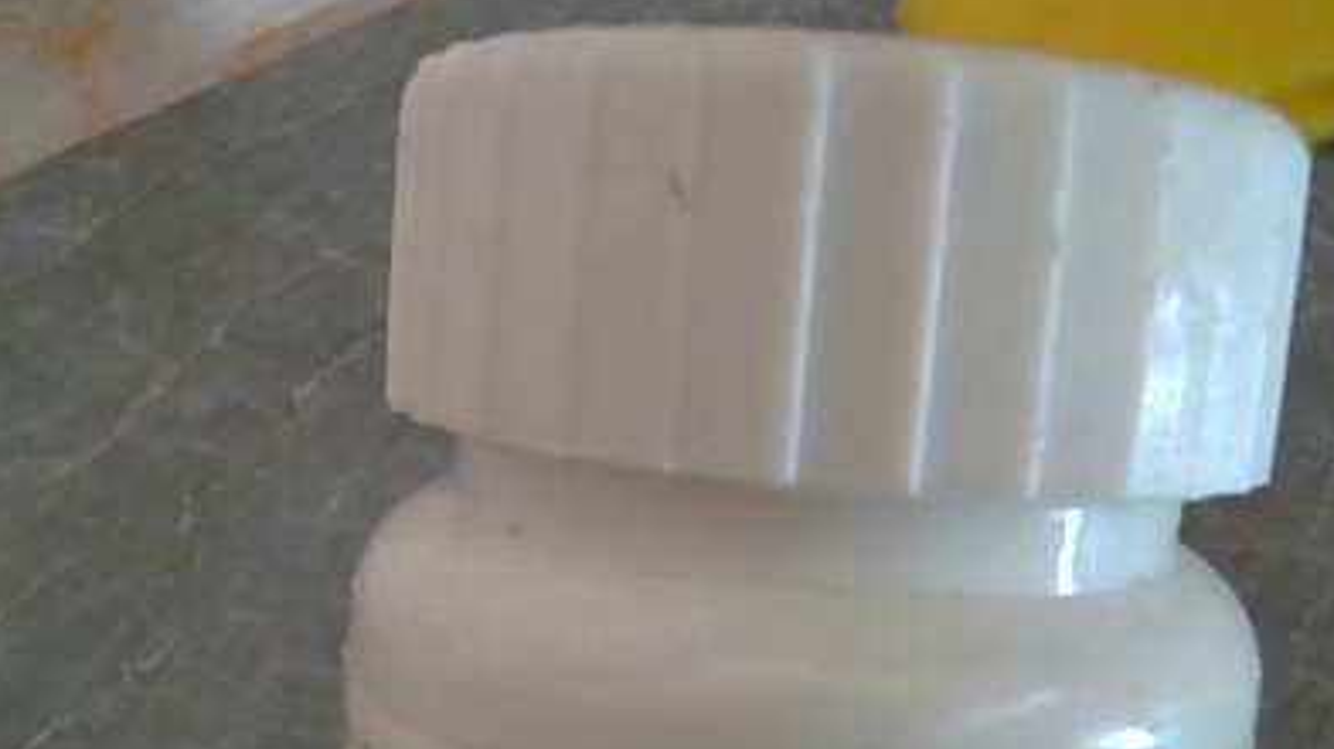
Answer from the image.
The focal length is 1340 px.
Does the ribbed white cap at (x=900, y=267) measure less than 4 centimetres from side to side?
Yes

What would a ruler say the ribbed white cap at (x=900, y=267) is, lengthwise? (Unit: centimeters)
Approximately 4.1 centimetres

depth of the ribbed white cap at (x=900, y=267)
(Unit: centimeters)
Approximately 4.9 centimetres

